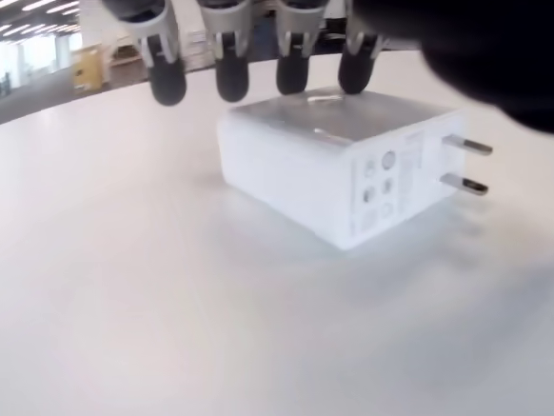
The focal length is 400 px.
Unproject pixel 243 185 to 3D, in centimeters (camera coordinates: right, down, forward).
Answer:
(-1.1, -0.8, 13.2)

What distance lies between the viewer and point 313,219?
0.338 feet

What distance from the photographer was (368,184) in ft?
0.31

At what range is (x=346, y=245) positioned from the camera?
0.313 ft

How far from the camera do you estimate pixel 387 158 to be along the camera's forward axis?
0.10 meters

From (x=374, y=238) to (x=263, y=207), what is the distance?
36 mm

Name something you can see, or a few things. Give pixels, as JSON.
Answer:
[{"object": "charger", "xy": [342, 175]}]

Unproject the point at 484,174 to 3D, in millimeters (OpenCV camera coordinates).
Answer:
(73, -12, 126)

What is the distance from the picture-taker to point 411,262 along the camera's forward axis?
88 mm

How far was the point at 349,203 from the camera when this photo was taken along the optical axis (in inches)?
3.64

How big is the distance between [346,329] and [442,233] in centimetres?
4.2

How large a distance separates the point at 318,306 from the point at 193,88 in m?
0.28

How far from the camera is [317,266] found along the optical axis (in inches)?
3.57

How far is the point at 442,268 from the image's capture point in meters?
0.08
